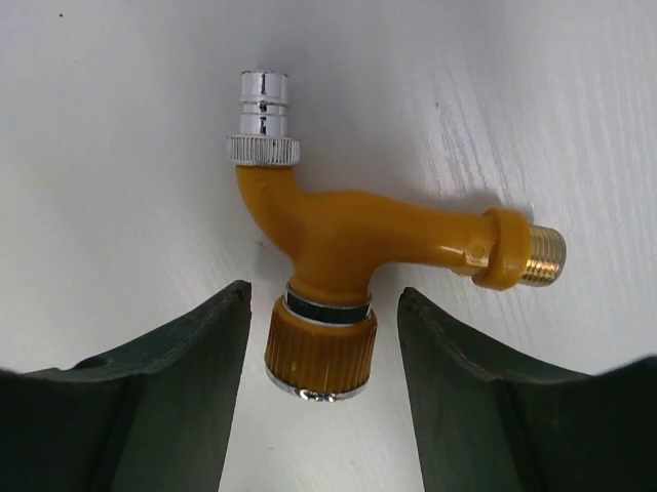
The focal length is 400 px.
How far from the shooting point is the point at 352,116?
5.39 inches

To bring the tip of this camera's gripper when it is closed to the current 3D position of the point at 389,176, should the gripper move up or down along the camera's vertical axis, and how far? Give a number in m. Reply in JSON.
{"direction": "up", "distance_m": 0.042}

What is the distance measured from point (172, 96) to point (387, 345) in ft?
0.41

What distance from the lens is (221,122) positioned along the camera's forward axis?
141mm

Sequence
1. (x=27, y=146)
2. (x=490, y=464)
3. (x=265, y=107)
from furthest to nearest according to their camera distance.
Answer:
(x=27, y=146) > (x=265, y=107) > (x=490, y=464)

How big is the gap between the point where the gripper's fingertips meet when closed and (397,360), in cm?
4.8

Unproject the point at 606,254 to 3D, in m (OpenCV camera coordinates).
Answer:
(0.102, 0.003, 0.147)

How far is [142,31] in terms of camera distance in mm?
132

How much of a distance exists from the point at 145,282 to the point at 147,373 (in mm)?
108

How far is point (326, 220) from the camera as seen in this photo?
0.416 feet

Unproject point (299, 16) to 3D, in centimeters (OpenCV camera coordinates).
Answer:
(-1.0, -7.3, 12.7)

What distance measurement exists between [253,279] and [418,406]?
0.263ft

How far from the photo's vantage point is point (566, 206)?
0.14 metres

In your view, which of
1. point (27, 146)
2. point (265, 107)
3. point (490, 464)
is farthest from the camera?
point (27, 146)

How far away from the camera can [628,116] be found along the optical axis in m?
0.13

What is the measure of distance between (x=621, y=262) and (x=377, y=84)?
0.11 m

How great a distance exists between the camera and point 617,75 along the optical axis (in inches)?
4.99

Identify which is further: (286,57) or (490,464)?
(286,57)

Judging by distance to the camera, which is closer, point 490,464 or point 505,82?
point 490,464

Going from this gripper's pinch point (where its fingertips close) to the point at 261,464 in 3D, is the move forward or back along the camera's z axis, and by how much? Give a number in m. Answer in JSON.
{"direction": "forward", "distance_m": 0.047}

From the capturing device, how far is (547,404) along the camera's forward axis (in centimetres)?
4.7

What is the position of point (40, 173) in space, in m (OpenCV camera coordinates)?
(-0.111, -0.027, 0.152)

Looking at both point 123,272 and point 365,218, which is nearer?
point 365,218

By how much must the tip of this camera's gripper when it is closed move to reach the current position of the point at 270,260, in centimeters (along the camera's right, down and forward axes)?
(-2.1, -1.2, 0.8)

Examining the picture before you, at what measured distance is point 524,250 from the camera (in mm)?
127

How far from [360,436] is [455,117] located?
144 millimetres

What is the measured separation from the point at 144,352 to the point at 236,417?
0.12 metres
